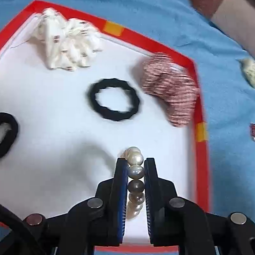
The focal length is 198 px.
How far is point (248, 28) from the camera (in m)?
0.541
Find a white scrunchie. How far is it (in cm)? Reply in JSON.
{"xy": [67, 42], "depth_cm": 19.8}
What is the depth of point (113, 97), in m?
0.219
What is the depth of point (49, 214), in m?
0.134
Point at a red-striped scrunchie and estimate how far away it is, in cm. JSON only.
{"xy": [170, 87], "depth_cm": 23.4}
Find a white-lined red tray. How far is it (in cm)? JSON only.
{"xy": [202, 155], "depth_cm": 21.6}
